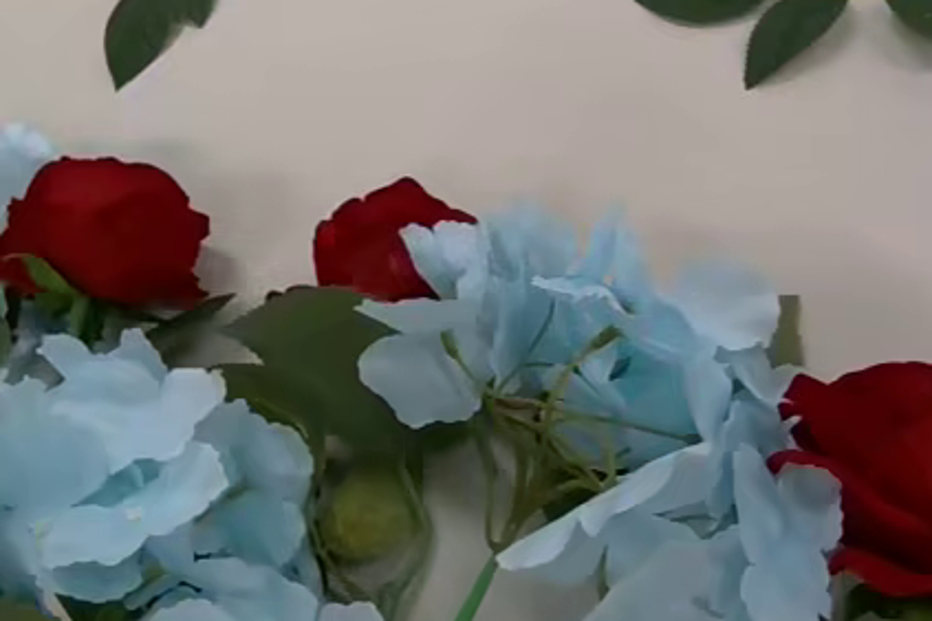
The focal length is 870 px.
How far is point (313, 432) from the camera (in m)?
0.322
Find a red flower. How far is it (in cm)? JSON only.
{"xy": [104, 230], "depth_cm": 36.2}
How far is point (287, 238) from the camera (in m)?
0.414
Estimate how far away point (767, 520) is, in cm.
22.5
